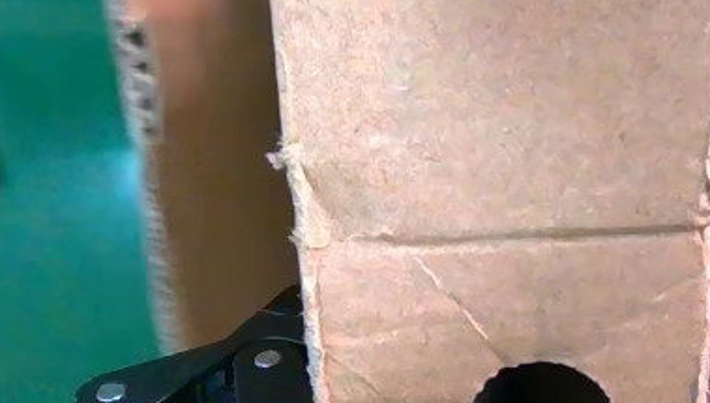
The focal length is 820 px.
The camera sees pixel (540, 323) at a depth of 103 mm.
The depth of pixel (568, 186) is 99 mm.
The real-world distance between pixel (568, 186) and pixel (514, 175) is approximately 7 mm.
